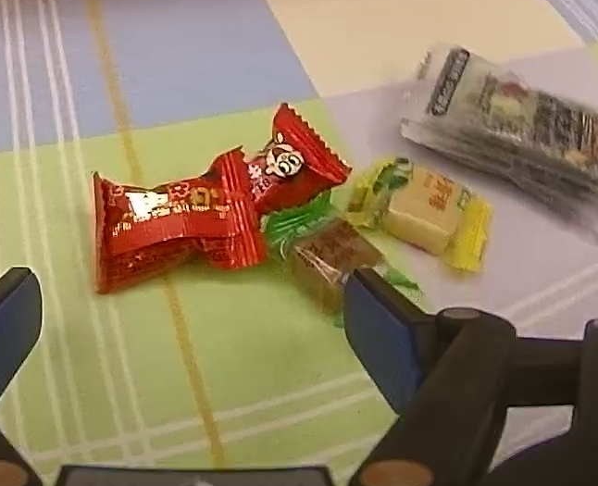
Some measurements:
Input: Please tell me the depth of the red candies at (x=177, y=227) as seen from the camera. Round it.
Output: Approximately 18 cm
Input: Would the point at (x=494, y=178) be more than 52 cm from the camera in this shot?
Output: No
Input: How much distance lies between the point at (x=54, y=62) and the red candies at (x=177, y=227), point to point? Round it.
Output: Approximately 10 cm
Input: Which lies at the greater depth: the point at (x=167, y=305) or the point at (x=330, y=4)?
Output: The point at (x=330, y=4)
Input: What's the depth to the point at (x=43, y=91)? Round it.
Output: Approximately 22 cm
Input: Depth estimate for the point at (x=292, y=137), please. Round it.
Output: Approximately 20 cm
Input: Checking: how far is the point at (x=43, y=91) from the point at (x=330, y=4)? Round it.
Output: Approximately 13 cm
